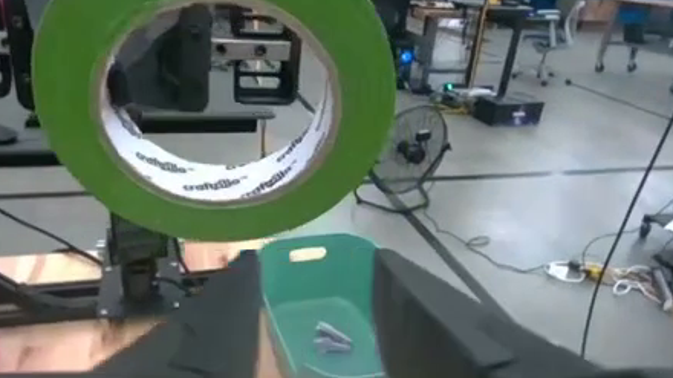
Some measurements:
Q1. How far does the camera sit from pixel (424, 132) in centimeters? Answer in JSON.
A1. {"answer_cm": 293}

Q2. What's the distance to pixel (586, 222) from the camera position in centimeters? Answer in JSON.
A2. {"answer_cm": 311}

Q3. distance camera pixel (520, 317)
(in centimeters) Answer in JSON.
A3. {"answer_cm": 224}

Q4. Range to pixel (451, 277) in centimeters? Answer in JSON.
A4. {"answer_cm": 245}

